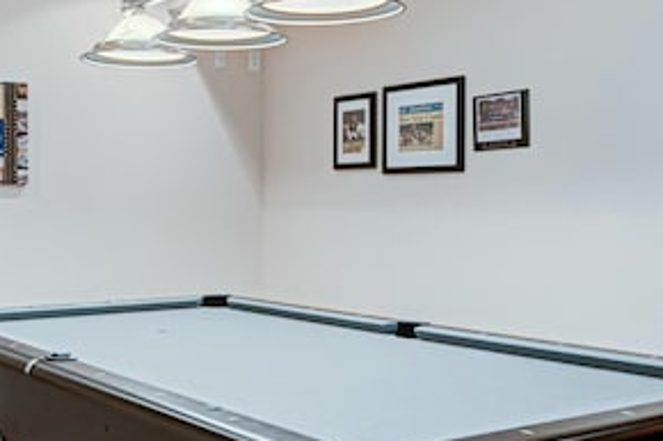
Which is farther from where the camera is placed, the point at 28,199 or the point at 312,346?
the point at 28,199

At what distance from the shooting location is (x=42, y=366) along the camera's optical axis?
214cm

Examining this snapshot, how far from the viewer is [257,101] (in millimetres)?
5928

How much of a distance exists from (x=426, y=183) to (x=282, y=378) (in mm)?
2777

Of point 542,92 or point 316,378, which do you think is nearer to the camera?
point 316,378

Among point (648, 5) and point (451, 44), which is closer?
point (648, 5)

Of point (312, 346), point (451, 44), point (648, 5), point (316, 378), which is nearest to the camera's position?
point (316, 378)

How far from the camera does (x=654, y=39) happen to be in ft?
12.9

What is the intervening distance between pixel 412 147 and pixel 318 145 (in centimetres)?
76

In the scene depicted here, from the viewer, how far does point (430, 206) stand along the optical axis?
4896 mm

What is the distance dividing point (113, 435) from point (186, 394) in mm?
191

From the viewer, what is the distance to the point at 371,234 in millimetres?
5226

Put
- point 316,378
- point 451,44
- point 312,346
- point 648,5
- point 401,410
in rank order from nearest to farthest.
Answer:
point 401,410 → point 316,378 → point 312,346 → point 648,5 → point 451,44

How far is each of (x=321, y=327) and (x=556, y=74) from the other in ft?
5.89

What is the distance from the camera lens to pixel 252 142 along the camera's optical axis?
233 inches

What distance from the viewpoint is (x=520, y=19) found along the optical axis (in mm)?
4443

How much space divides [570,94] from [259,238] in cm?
234

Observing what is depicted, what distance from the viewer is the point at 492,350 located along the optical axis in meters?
2.69

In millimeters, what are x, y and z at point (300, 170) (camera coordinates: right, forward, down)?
(-191, 5678, -300)

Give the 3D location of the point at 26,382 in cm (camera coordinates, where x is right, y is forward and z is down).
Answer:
(-73, 220, 39)

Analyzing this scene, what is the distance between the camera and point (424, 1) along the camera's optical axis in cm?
488

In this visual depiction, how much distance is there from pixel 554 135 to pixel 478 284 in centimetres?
81

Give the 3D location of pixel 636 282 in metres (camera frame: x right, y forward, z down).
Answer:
(1.22, 4.02, 0.25)
